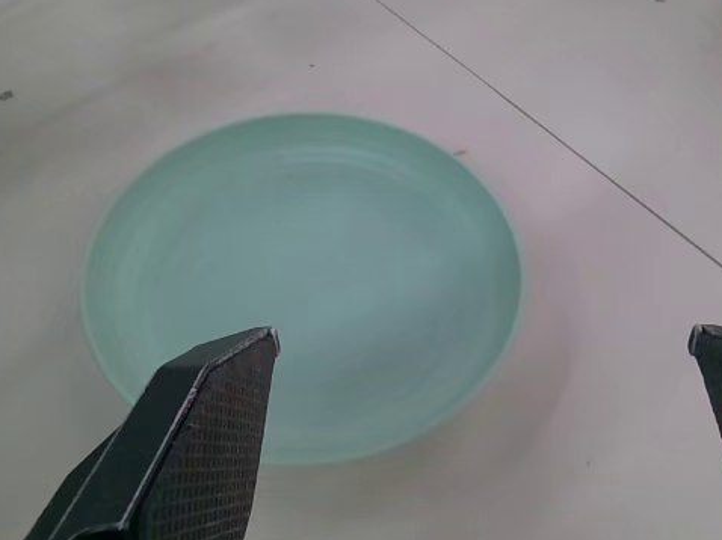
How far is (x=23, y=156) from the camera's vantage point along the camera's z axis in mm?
328

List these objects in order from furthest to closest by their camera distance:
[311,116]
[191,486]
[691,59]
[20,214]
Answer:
[691,59], [311,116], [20,214], [191,486]

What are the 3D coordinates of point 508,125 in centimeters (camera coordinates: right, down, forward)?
(9.1, -8.8, 37.1)

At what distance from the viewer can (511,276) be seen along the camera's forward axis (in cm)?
28.4

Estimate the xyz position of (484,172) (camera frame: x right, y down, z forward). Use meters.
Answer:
(0.070, -0.055, 0.343)

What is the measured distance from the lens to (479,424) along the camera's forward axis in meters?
0.248

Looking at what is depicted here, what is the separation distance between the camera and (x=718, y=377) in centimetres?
9.2

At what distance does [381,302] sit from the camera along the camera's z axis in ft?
0.918

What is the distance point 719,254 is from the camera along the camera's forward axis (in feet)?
1.054

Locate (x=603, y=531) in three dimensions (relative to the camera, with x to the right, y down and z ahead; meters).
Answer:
(0.093, 0.101, 0.221)

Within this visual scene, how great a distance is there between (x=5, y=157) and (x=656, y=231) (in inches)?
13.81

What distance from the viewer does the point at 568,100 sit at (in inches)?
15.41

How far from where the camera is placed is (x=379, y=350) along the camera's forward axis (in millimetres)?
263

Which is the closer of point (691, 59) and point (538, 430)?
point (538, 430)

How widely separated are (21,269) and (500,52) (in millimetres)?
321

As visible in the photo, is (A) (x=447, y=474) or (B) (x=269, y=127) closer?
(A) (x=447, y=474)

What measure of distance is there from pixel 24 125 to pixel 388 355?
241 mm

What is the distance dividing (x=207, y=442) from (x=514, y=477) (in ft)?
0.625

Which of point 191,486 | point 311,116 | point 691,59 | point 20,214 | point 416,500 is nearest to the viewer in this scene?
point 191,486

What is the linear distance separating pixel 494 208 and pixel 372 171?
6.9cm

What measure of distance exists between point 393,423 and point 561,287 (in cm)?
11.6

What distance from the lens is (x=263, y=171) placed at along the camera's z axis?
1.062ft
